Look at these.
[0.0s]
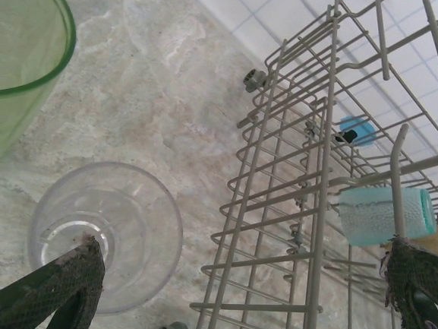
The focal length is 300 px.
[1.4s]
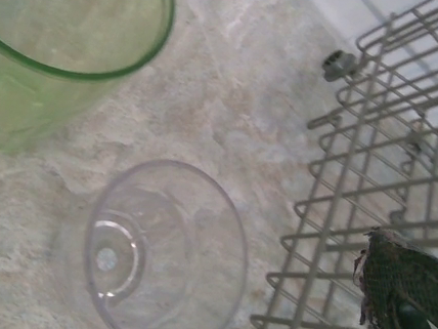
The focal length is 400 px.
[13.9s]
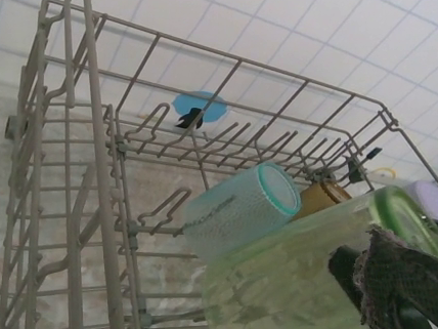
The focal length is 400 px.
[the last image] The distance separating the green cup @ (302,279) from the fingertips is seventeen centimetres.
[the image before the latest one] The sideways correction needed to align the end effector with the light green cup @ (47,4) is six centimetres left.
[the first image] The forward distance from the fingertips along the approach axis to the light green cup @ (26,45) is nine centimetres.
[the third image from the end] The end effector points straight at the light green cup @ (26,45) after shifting eleven centimetres left and five centimetres up.
